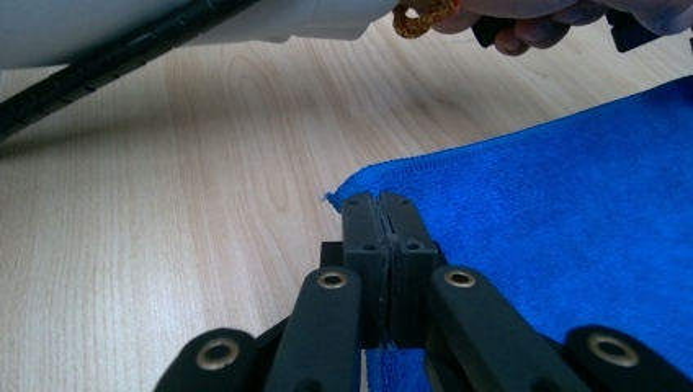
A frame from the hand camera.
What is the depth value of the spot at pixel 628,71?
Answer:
30 cm
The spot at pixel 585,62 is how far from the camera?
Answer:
30 cm
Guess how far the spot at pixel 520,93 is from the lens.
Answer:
26 cm
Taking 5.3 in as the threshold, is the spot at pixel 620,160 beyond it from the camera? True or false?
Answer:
True
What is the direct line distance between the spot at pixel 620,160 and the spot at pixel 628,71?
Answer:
15 cm
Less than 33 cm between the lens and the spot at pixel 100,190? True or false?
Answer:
True
